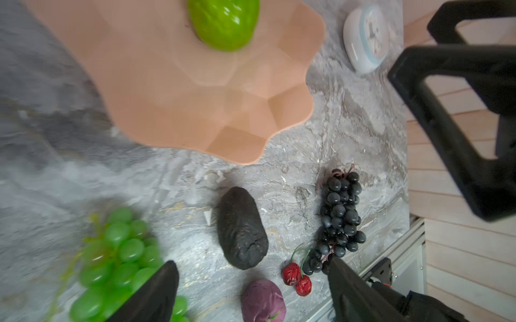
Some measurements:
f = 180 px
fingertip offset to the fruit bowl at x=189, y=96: 7.0 cm to the left, 6.1 cm up and 14.5 cm forward.
